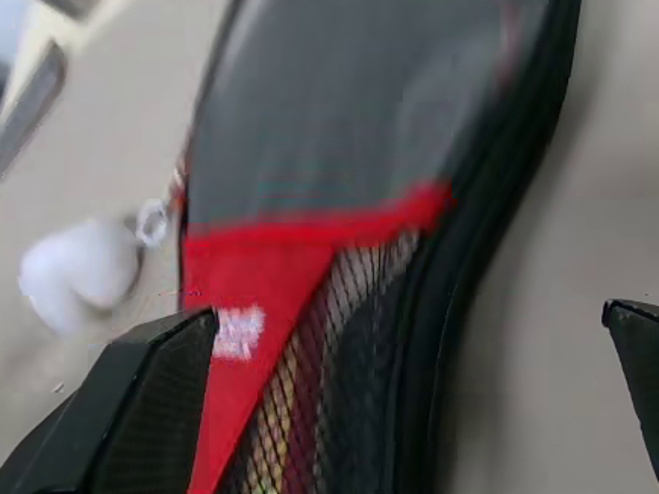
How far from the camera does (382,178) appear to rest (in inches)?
6.68

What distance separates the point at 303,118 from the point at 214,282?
6.4cm

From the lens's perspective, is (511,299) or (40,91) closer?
(511,299)

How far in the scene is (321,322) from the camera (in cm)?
16.3

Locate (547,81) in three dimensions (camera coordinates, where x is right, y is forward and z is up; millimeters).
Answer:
(57, 156, 43)

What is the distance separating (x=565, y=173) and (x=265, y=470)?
110 millimetres

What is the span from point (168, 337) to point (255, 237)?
0.381 feet

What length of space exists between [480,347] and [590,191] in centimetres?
4.6

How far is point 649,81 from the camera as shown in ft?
0.466

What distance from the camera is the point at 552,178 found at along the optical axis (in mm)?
150

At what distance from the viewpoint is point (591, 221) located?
5.48 inches

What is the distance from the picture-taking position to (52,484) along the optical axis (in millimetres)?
57

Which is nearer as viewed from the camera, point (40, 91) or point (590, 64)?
point (590, 64)

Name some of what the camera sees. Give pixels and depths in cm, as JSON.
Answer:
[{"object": "case", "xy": [370, 196], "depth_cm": 17.2}]

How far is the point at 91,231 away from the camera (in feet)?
1.009

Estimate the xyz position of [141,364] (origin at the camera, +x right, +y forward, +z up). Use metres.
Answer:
(-0.023, 0.074, -0.015)

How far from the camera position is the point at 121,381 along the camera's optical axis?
7.1 cm
